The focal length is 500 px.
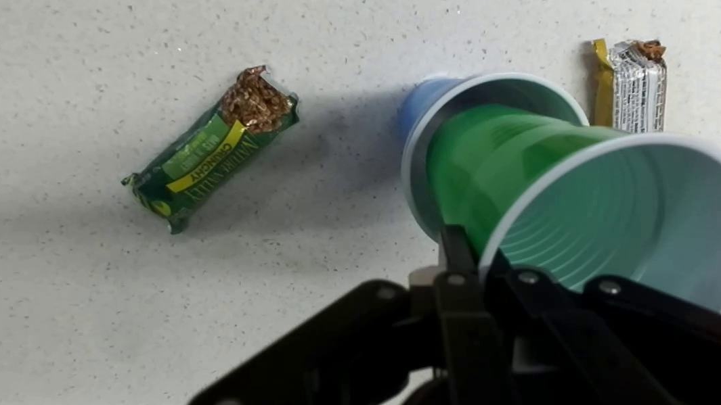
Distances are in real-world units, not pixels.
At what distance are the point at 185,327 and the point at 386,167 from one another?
20.3cm

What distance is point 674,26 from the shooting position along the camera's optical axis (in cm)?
33.5

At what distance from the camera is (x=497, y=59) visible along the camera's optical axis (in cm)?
33.6

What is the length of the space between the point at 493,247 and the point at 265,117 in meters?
0.212

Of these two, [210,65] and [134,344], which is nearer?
[210,65]

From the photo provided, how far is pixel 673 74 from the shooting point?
1.140 feet

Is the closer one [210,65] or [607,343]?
[607,343]

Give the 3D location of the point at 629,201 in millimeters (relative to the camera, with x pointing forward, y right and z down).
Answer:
(186, 102, -1)

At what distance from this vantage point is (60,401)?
1.344 feet

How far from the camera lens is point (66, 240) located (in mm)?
358

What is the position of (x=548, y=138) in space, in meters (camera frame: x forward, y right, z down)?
(0.151, 0.057, -0.020)

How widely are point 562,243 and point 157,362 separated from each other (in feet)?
1.097

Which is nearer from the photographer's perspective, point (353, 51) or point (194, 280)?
point (353, 51)

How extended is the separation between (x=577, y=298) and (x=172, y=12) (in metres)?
0.291

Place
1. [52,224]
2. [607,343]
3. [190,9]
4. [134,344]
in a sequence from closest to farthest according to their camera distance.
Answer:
[607,343]
[190,9]
[52,224]
[134,344]

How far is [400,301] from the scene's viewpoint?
0.392 ft

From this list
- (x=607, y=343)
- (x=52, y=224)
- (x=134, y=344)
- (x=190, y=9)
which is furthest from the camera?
(x=134, y=344)

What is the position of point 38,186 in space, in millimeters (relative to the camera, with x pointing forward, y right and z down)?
(343, -218, -11)

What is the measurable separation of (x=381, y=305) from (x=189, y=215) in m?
0.261

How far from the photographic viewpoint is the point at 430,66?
334mm

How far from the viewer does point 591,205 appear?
0.660ft

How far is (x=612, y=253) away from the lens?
19.2 cm

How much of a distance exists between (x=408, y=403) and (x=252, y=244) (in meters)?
0.295
